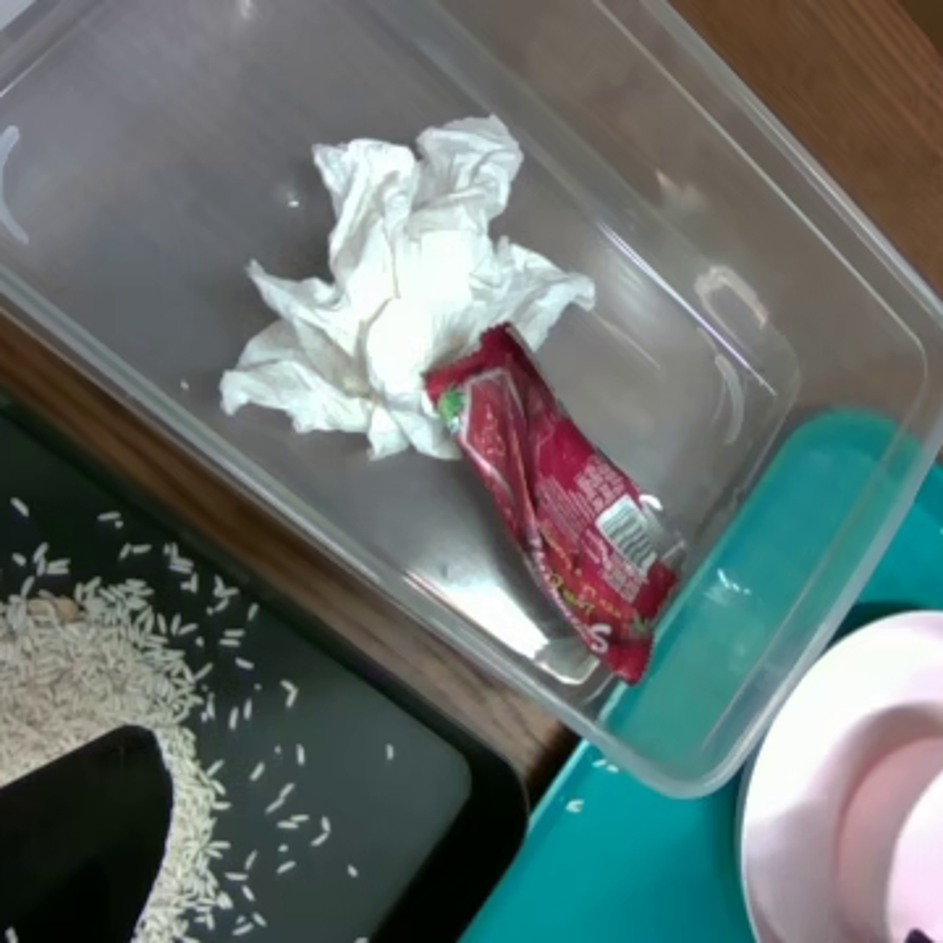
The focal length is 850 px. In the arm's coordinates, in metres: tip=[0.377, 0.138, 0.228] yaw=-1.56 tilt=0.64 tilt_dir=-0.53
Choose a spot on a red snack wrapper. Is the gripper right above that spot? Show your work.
Red snack wrapper: at (567, 501)
Where the gripper would land: (345, 613)
Gap right in the image ≈ 0.073 m
Gap up in the image ≈ 0.042 m
Image right, in the arm's axes = (cos(yaw), sin(yaw)) = (cos(-1.56), sin(-1.56)) = (0.011, -1.000)
Image up, in the arm's axes = (-sin(yaw), cos(yaw)) = (1.000, 0.011)
Move = gap right * image right + gap up * image up = 0.073 * (0.011, -1.000) + 0.042 * (1.000, 0.011) = (0.043, -0.073) m
Target = tip + move = (0.377, 0.138) + (0.043, -0.073) = (0.420, 0.065) m
Length of the move = sqrt(0.043^2 + (-0.073)^2) = 0.085 m
Lined up (within 0.02 m)? 0.085 >= 0.02, so no
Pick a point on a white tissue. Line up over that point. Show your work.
White tissue: at (428, 284)
Where the gripper would land: (345, 613)
Gap right in the image ≈ 0.016 m
Gap up in the image ≈ 0.110 m
Image right, in the arm's axes = (cos(yaw), sin(yaw)) = (cos(-1.56), sin(-1.56)) = (0.011, -1.000)
Image up, in the arm's axes = (-sin(yaw), cos(yaw)) = (1.000, 0.011)
Move = gap right * image right + gap up * image up = 0.016 * (0.011, -1.000) + 0.110 * (1.000, 0.011) = (0.110, -0.015) m
Target = tip + move = (0.377, 0.138) + (0.110, -0.015) = (0.487, 0.123) m
Length of the move = sqrt(0.110^2 + (-0.015)^2) = 0.111 m
Lined up before the move (within 0.02 m)? 0.111 >= 0.02, so no
